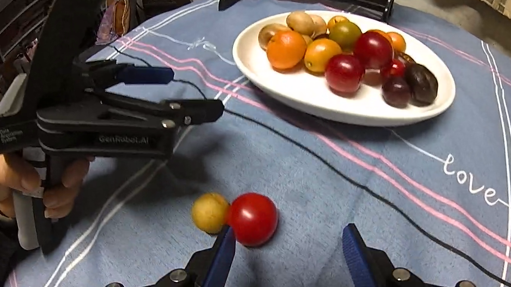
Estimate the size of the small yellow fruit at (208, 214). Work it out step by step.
Real size ≈ 2.6 cm
Endpoints: (204, 232), (214, 192)
Apparent size = √((214 − 204)² + (232 − 192)²) = 41 px
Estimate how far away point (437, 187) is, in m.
0.17
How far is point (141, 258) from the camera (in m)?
0.14
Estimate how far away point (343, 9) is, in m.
0.40
